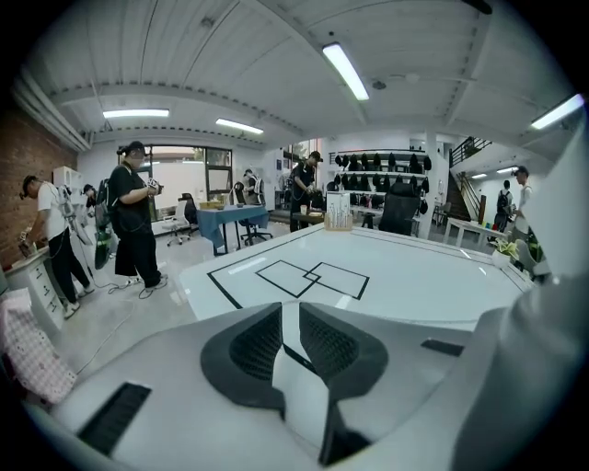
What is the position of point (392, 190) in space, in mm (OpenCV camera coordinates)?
(1368, -612, 1632)

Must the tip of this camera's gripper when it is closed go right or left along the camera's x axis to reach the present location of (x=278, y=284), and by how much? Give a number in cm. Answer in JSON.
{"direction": "left", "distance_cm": 3.1}

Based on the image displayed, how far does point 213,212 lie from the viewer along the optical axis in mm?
1417

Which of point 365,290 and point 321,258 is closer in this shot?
point 365,290

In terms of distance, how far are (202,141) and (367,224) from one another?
4.97 metres

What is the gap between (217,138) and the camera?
356.6 cm

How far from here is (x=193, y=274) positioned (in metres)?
0.22

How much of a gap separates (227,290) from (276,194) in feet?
20.21

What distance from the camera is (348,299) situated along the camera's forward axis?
0.566 ft

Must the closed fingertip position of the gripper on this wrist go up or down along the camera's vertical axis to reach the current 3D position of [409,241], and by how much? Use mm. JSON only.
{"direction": "up", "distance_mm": 32}

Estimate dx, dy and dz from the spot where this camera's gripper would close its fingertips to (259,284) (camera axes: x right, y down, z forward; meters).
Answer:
(-0.059, 0.023, 0.095)

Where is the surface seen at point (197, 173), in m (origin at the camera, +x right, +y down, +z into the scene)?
(-3.027, -1.960, 3.681)

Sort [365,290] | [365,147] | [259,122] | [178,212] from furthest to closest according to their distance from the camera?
[365,147] → [259,122] → [178,212] → [365,290]

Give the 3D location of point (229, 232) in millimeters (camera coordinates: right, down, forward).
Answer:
(-1578, -72, 3277)

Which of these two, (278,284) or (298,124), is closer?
(278,284)

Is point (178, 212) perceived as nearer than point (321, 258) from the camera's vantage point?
No

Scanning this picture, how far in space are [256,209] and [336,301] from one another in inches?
72.77

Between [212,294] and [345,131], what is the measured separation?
442.8cm

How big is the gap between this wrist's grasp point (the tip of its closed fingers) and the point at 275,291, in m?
0.09

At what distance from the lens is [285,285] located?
0.669 ft

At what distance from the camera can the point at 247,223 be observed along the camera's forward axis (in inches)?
80.34

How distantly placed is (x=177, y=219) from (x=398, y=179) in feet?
15.43

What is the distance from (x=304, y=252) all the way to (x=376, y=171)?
309.4 cm

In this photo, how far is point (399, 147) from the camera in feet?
19.38

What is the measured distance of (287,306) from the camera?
163mm

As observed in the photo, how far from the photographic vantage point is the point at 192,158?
342.9 centimetres

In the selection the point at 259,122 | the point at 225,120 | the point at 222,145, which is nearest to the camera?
the point at 225,120
